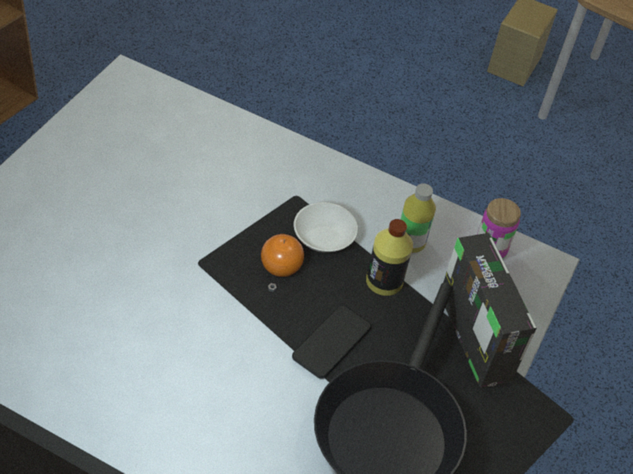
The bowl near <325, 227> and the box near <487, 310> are 0.39 meters apart.
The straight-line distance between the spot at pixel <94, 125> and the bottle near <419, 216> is 0.68 meters.
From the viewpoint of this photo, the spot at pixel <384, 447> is 1.59 meters away.
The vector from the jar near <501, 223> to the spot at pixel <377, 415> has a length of 0.41 meters.
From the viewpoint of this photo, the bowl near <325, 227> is 1.87 meters away.
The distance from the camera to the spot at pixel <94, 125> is 1.98 meters.
